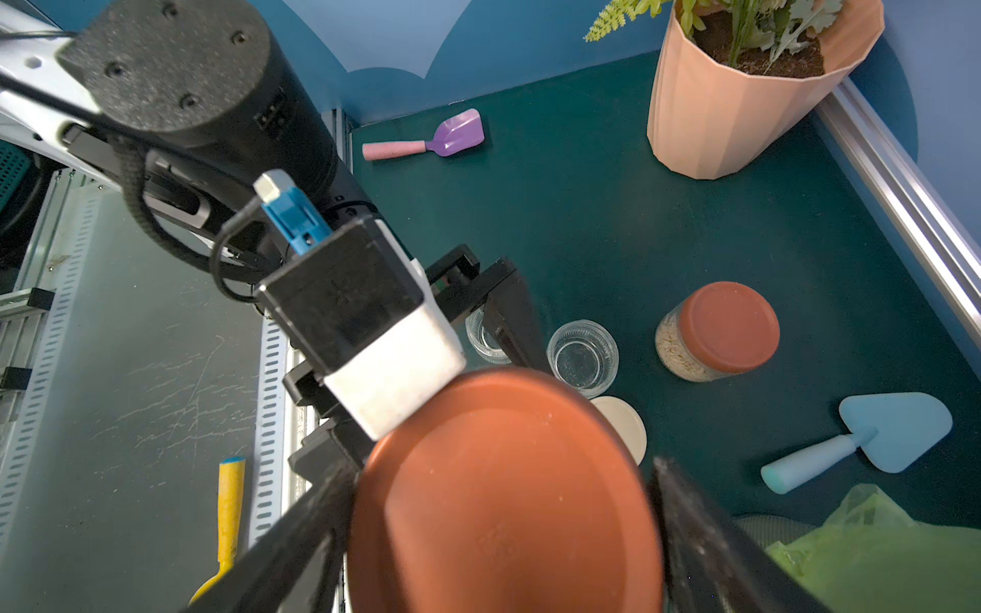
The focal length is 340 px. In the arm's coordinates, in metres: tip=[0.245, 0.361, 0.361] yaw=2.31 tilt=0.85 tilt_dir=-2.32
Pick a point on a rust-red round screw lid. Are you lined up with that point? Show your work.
Rust-red round screw lid: at (493, 456)
Where the gripper would land, going straight down: (493, 482)
Error right in the image ≈ 0.001 m
Error up in the image ≈ 0.007 m
Image right, in the arm's axes = (cos(yaw), sin(yaw)) = (cos(2.31), sin(2.31)) = (-0.674, 0.739)
Image up, in the arm's axes = (-sin(yaw), cos(yaw)) = (-0.739, -0.674)
Move = error right × image right + error up × image up = 0.001 × (-0.674, 0.739) + 0.007 × (-0.739, -0.674) = (-0.006, -0.004) m
Goal = tip + move = (0.245, 0.361) + (-0.006, -0.004) = (0.239, 0.357) m
Distance to move = √((-0.006)² + (-0.004)²) = 0.007 m
Lined up (within 0.02 m)? 0.007 < 0.02, so yes
